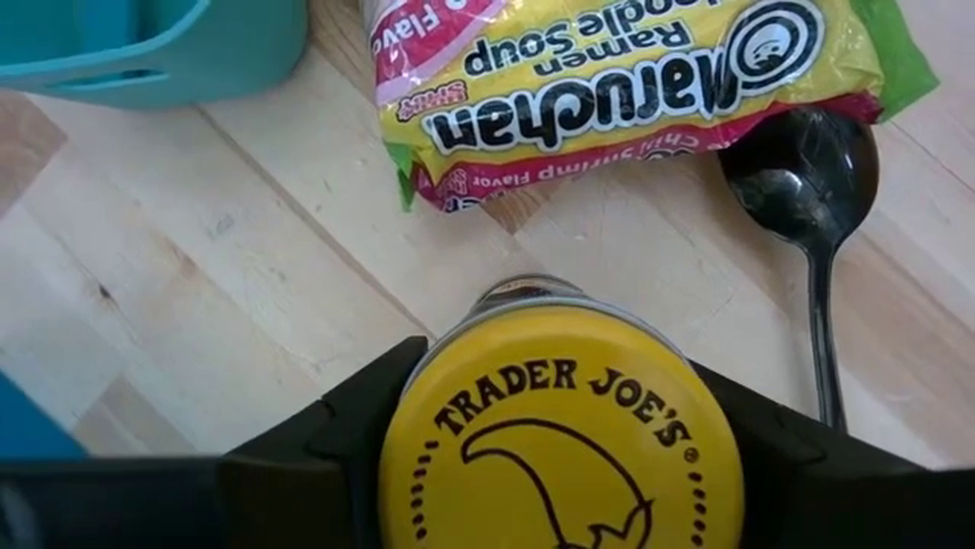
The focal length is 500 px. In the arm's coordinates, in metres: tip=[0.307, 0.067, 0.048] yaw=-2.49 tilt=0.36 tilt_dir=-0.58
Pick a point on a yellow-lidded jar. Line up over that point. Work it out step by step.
Yellow-lidded jar: pixel (559, 424)
Spot straight below the gripper: (536, 360)
Offset right in the image ≈ 0.004 m
Offset up in the image ≈ 0.001 m
Image right, in the arm's axes = (cos(yaw), sin(yaw)) = (cos(-2.49), sin(-2.49)) = (-0.795, -0.606)
Image up, in the arm's axes = (-sin(yaw), cos(yaw)) = (0.606, -0.795)
Move = offset right × image right + offset up × image up = 0.004 × (-0.795, -0.606) + 0.001 × (0.606, -0.795) = (-0.003, -0.003) m
New position = tip + move = (0.307, 0.067) + (-0.003, -0.003) = (0.304, 0.064) m
Length of the move = √((-0.003)² + (-0.003)²) = 0.004 m
Lined up to begin with (within 0.02 m)? 0.004 < 0.02, so yes
